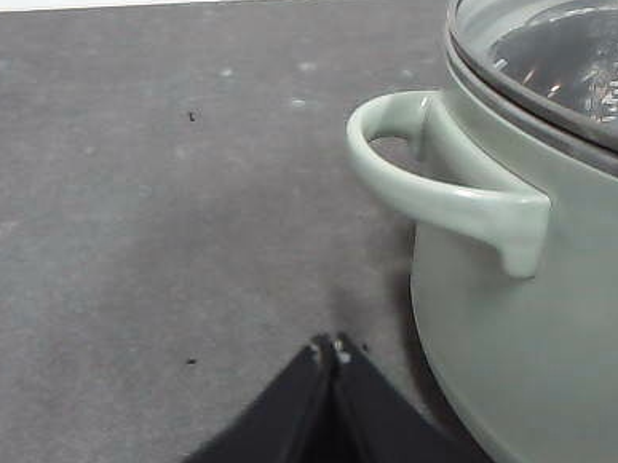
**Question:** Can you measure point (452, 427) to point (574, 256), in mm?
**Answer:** 123mm.

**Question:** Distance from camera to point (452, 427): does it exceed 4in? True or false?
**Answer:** True.

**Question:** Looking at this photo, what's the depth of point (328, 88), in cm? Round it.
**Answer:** 56cm.

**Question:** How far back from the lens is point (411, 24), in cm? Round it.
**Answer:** 68cm.

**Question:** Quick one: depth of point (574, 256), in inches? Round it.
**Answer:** 7in.

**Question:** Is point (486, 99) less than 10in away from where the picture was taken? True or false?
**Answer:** True.

